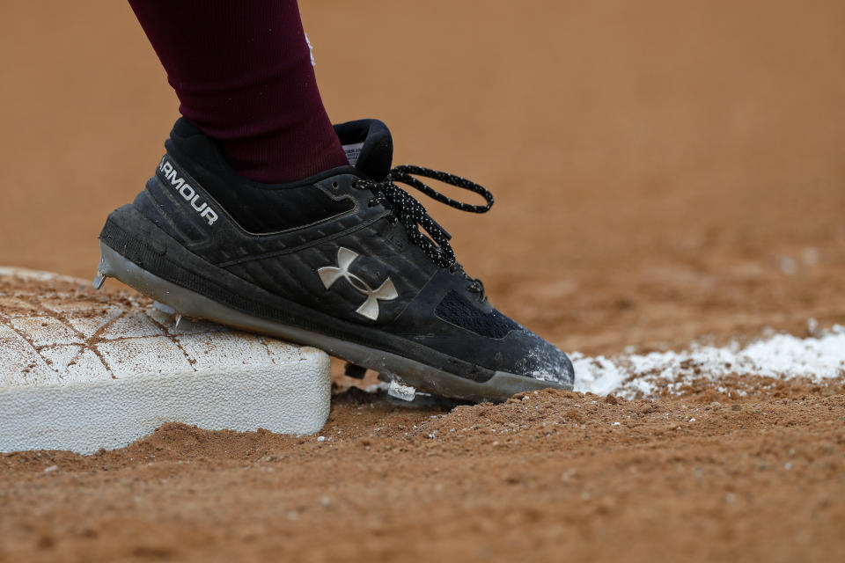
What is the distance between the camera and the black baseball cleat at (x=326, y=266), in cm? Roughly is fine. roughly 68 cm
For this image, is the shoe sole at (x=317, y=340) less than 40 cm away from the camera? nope
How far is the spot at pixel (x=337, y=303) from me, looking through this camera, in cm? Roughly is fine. roughly 69 cm
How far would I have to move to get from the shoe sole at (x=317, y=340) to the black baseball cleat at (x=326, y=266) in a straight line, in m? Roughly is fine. roughly 0.05 m
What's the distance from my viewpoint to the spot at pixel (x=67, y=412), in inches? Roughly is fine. roughly 25 in
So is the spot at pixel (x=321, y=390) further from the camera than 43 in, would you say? nope
